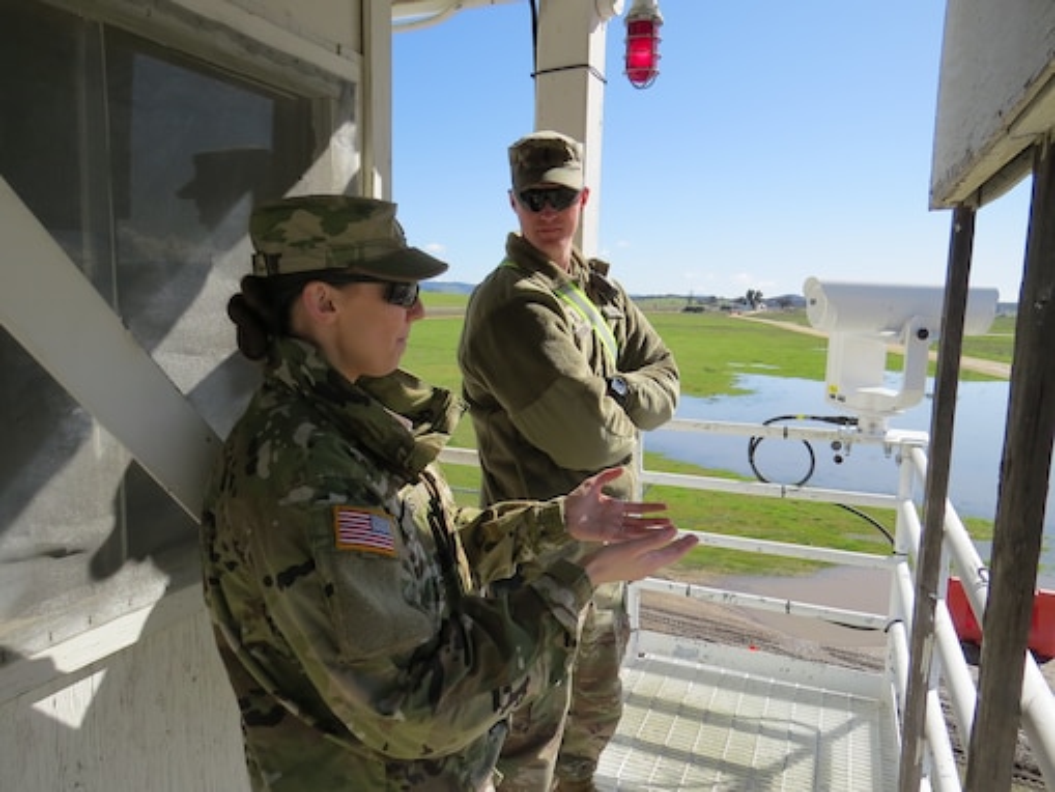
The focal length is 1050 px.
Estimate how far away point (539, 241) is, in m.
2.17
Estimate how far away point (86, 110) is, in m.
1.52
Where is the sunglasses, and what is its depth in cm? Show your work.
Location: (392, 289)
Edge pixels: (334, 278), (417, 295)
Size in pixels = √((417 − 334)² + (295 − 278)²) = 85 px
Physical size ≈ 11.5 cm
Depth = focal length × physical size / size in pixels = 1050 × 11.5 / 85 = 142.1 cm
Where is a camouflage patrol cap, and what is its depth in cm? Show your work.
Location: (336, 239)
Edge pixels: (249, 227), (446, 266)
Size in pixels = √((446 − 249)² + (266 − 227)²) = 201 px
Physical size ≈ 26.6 cm
Depth = focal length × physical size / size in pixels = 1050 × 26.6 / 201 = 139.0 cm
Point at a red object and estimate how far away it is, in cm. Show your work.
Location: (643, 50)
Edge pixels: (641, 86), (643, 17)
Size in pixels = √((643 − 641)² + (86 − 17)²) = 69 px
Physical size ≈ 17.9 cm
Depth = focal length × physical size / size in pixels = 1050 × 17.9 / 69 = 272.4 cm
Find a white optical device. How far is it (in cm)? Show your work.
Location: (873, 336)
Edge pixels: (825, 372), (993, 289)
Size in pixels = √((993 − 825)² + (372 − 289)²) = 187 px
Physical size ≈ 52.5 cm
Depth = focal length × physical size / size in pixels = 1050 × 52.5 / 187 = 294.8 cm
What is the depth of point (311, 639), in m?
1.27
